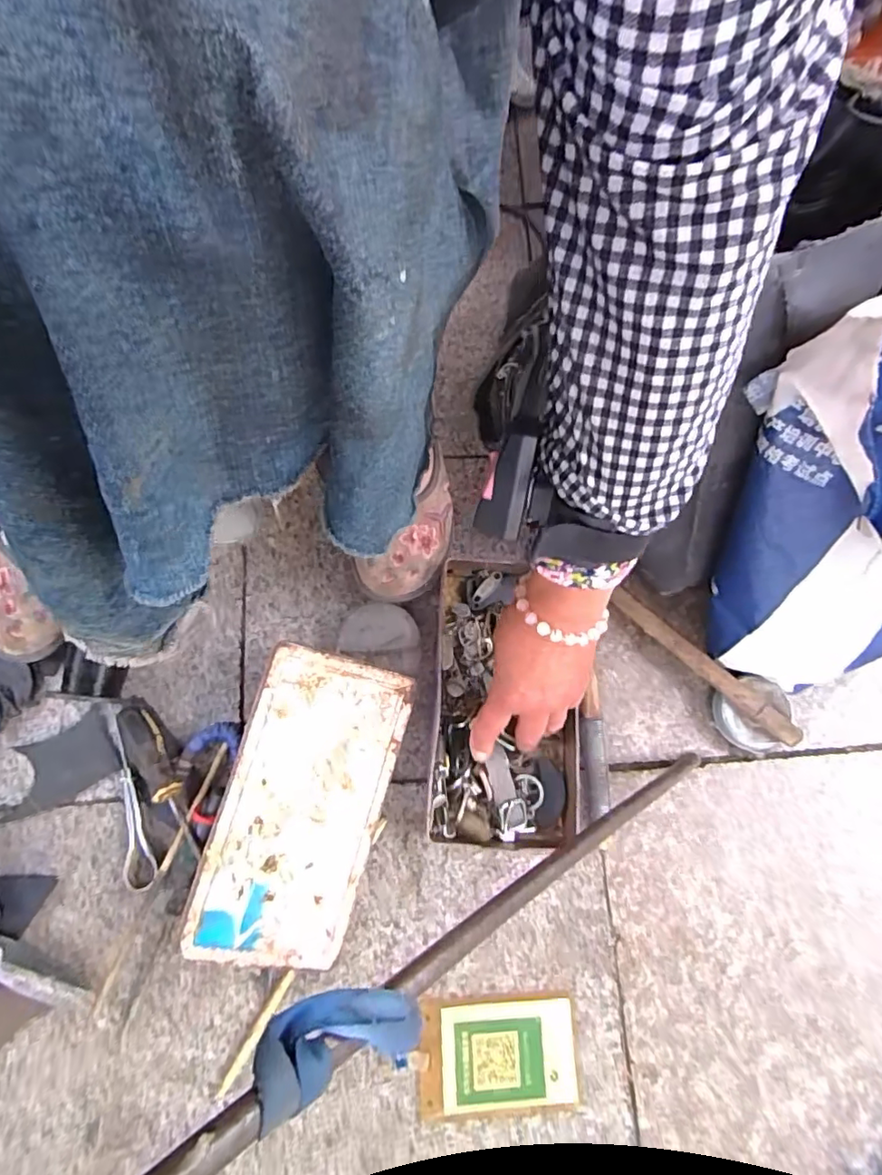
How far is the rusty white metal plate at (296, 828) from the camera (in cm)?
42.9
